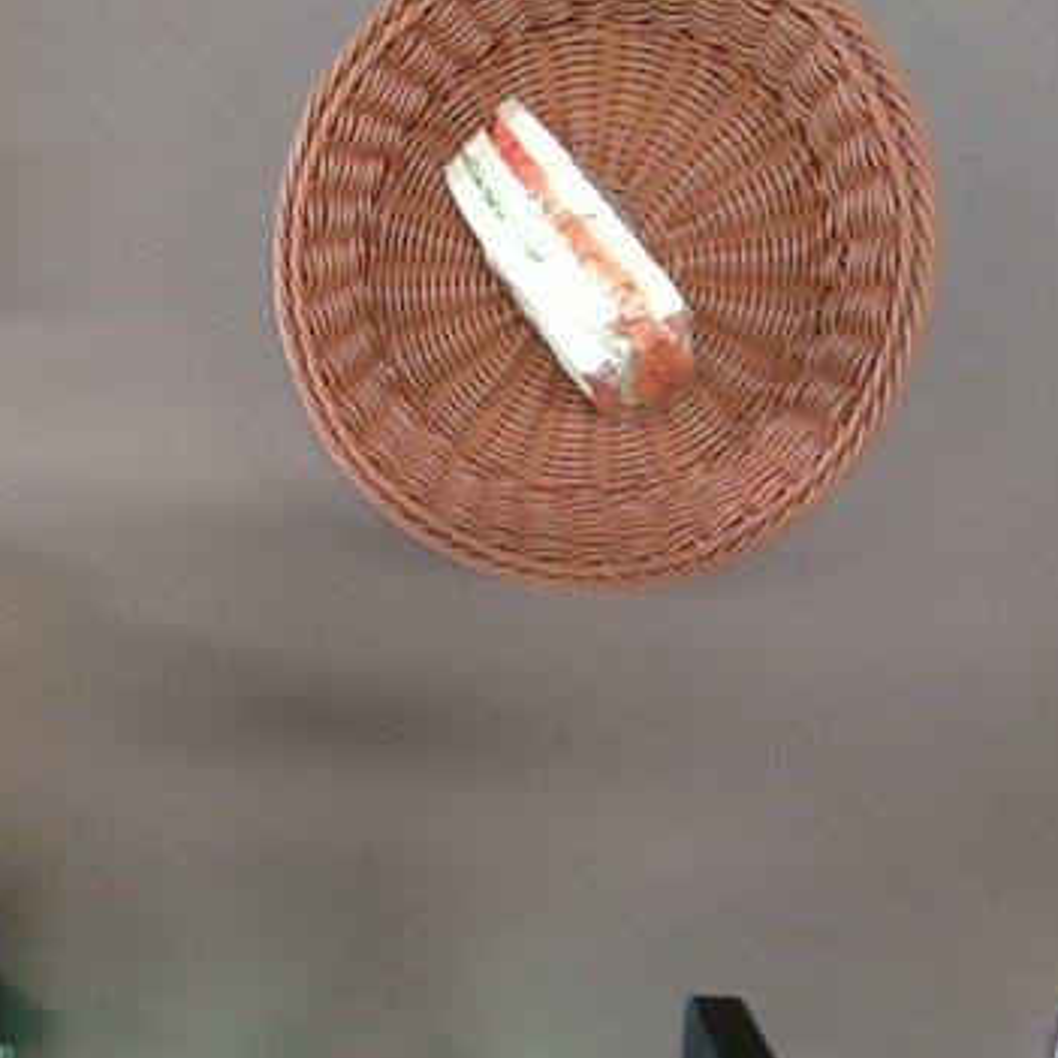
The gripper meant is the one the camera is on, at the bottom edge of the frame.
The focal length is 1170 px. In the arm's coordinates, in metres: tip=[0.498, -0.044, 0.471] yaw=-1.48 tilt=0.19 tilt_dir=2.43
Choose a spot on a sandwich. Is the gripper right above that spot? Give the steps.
Sandwich: pixel (565, 257)
Spot straight below the gripper: (528, 482)
Gap right in the picture ≈ 0.018 m
Gap up in the picture ≈ 0.107 m
Picture right, in the arm's axes = (cos(yaw), sin(yaw)) = (cos(-1.48), sin(-1.48)) = (0.091, -0.996)
Picture up, in the arm's axes = (-sin(yaw), cos(yaw)) = (0.996, 0.091)
Move = gap right × picture right + gap up × picture up = 0.018 × (0.091, -0.996) + 0.107 × (0.996, 0.091) = (0.108, -0.008) m
New position = tip + move = (0.498, -0.044) + (0.108, -0.008) = (0.606, -0.052) m
Length of the move = √(0.108² + (-0.008)²) = 0.108 m
Lined up (within 0.02 m)? 0.108 ≥ 0.02, so no
